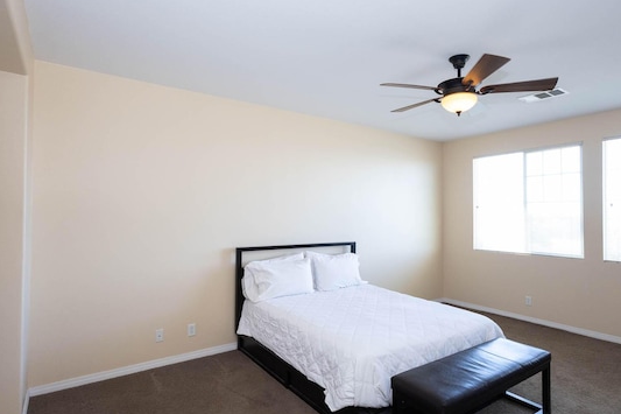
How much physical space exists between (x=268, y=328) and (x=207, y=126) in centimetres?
204

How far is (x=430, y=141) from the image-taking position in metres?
5.50

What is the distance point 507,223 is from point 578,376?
2.35 m

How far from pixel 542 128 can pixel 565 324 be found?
248cm

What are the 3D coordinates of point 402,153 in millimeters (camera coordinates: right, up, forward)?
(1374, 794, 5135)

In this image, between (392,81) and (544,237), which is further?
(544,237)

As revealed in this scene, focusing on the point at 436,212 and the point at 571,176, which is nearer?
the point at 571,176

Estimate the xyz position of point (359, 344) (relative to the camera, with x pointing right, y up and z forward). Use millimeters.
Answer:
(324, -895, 2264)

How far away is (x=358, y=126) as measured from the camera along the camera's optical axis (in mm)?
4662

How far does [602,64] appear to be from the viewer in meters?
2.65

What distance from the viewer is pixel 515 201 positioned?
15.6ft

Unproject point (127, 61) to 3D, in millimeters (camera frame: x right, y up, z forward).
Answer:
(-1423, 1141, 2871)

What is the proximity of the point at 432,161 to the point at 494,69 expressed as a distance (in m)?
3.56

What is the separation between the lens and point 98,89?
3105mm

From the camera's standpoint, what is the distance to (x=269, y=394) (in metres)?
2.77

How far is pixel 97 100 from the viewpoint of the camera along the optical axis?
10.2ft

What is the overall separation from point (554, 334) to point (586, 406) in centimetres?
177

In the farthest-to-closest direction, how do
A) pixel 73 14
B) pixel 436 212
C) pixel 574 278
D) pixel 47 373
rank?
pixel 436 212
pixel 574 278
pixel 47 373
pixel 73 14

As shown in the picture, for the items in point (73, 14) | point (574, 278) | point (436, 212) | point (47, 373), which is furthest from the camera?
point (436, 212)

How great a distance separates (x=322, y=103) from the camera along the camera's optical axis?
12.3 ft

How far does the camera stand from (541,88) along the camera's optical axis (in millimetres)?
2229

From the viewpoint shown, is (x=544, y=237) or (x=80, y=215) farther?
(x=544, y=237)

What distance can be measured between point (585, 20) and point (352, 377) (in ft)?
8.57
